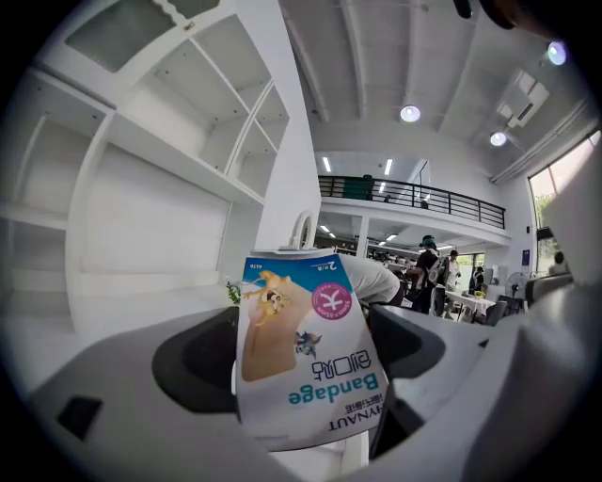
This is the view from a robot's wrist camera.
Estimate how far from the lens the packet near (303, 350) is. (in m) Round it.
0.07 m

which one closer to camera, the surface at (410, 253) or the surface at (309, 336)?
the surface at (309, 336)

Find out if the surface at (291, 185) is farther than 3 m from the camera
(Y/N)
N

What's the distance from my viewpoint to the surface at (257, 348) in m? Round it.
0.07 m

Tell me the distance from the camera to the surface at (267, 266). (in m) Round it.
0.11 m

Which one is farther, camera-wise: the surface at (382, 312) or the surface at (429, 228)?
the surface at (429, 228)

